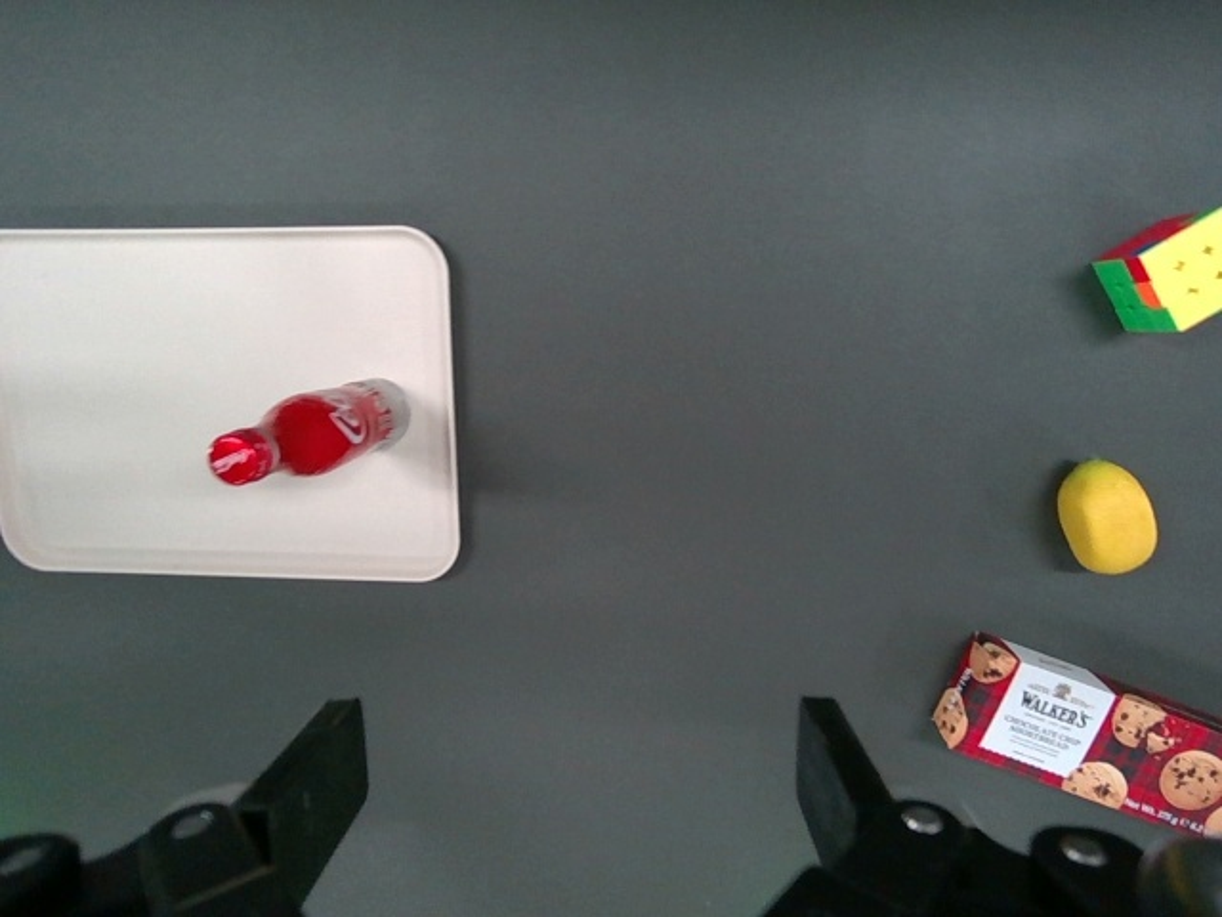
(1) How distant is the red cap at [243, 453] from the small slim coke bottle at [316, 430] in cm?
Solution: 4.9
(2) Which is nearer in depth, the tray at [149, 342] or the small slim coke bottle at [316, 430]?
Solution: small slim coke bottle
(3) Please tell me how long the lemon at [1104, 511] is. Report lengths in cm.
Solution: 7.7
